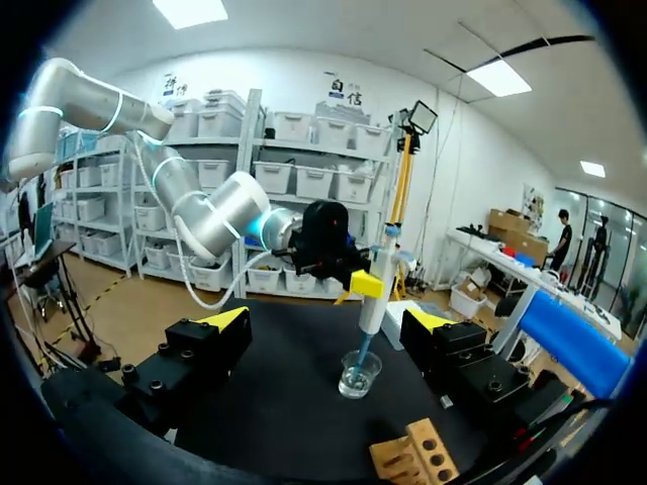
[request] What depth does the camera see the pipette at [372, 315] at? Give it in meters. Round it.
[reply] Approx. 0.26m.
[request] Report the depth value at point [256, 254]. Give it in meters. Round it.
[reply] Approx. 1.96m.
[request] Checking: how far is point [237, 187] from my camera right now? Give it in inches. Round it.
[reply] Approx. 14in.
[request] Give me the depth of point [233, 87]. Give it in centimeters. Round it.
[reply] Approx. 169cm.
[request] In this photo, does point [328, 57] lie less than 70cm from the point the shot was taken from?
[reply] Nope.
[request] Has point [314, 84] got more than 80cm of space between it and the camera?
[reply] Yep.
